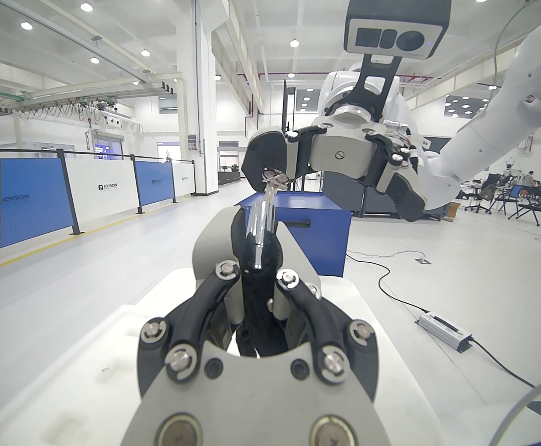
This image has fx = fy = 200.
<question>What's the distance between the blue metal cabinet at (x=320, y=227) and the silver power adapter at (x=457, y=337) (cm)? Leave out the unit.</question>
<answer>117.9</answer>
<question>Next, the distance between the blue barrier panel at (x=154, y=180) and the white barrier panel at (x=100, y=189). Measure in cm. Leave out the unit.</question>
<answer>150.5</answer>
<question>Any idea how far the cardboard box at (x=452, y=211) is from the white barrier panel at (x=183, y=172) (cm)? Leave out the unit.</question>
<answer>681.4</answer>
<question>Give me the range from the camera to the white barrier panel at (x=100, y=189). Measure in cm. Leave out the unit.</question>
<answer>329.6</answer>
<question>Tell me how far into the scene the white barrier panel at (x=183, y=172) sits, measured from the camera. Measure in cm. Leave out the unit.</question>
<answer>596.3</answer>
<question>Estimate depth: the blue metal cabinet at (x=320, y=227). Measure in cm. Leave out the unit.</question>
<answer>68.5</answer>
